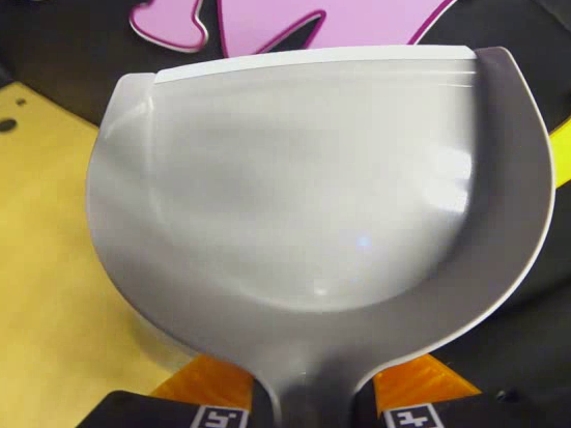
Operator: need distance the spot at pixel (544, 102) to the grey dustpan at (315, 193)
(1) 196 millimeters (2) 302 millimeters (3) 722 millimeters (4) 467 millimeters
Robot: 2
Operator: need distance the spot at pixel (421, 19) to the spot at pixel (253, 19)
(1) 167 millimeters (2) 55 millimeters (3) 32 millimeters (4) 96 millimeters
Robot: 1
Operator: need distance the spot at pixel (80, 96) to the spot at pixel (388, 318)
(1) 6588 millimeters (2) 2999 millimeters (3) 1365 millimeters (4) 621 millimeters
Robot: 4
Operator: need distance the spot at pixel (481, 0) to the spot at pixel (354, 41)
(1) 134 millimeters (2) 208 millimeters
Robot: 1
